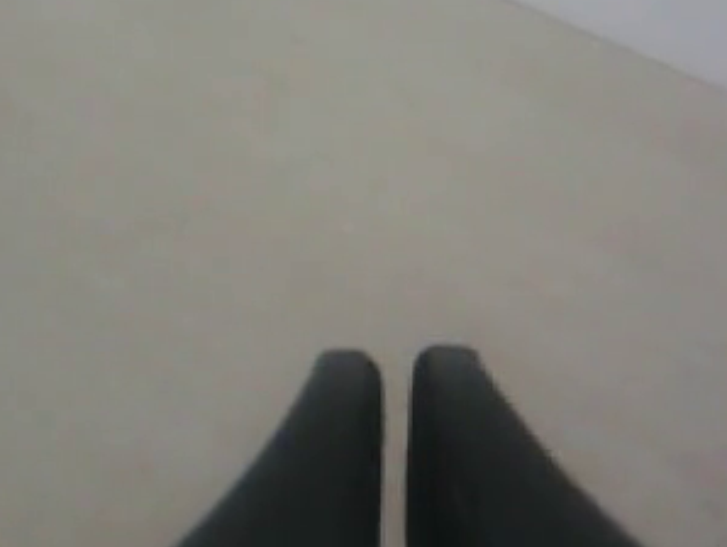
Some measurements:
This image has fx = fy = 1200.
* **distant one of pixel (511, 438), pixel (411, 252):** pixel (411, 252)
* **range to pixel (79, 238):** 17.0 in
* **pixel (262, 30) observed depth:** 23.4 in
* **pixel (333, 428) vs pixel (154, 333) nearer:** pixel (333, 428)
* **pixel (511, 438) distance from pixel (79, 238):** 14.0 in
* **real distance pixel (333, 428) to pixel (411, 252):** 14.9 in
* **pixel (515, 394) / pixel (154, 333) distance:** 4.9 in
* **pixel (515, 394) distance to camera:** 16.6 in
